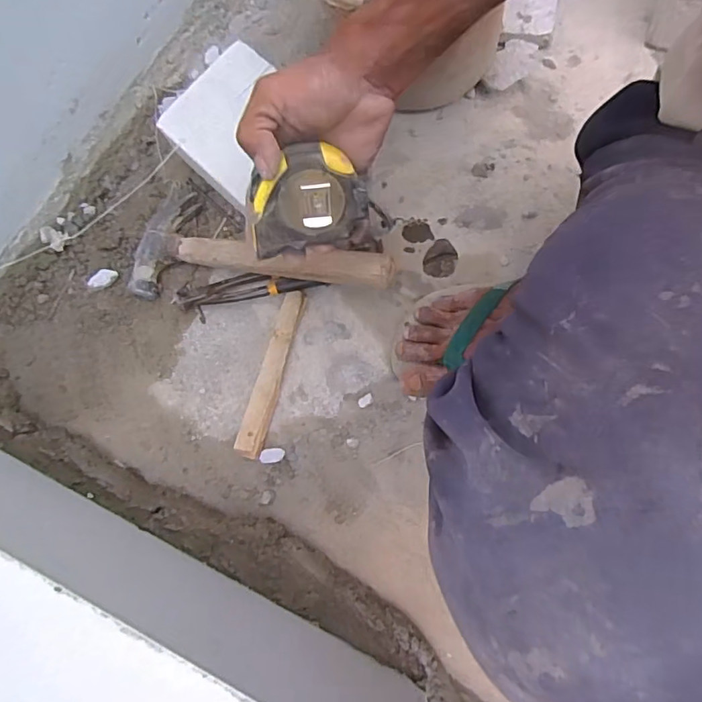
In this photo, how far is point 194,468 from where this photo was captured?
1.780 ft

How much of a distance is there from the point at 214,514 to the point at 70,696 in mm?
217

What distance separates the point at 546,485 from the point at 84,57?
66.0cm

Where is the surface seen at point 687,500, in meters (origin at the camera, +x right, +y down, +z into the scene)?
(0.072, 0.032, 0.110)

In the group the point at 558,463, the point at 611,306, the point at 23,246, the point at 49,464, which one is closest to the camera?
the point at 558,463

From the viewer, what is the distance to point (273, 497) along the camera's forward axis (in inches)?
20.73

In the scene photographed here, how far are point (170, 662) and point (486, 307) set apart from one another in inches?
15.87

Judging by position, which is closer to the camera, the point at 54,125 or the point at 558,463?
the point at 558,463

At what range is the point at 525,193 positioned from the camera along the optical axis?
602 mm

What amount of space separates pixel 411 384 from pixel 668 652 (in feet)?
1.382

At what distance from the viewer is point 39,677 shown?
0.287m

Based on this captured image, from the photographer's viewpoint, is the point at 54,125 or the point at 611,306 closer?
the point at 611,306

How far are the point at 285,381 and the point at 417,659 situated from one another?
293 mm

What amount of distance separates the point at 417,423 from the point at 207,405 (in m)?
0.226

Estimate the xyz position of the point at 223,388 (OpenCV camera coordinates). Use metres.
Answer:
(-0.139, 0.041, 0.563)

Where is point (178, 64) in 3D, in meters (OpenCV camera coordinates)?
(-0.225, -0.373, 0.673)

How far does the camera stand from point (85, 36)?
1.826ft

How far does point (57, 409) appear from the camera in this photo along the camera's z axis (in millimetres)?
568

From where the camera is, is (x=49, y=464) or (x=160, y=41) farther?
(x=160, y=41)

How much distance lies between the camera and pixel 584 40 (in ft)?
2.094

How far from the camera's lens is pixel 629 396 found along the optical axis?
13.1cm

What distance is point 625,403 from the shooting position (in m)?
0.130

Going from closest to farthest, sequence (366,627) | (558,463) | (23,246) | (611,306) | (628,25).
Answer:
(558,463) → (611,306) → (366,627) → (23,246) → (628,25)
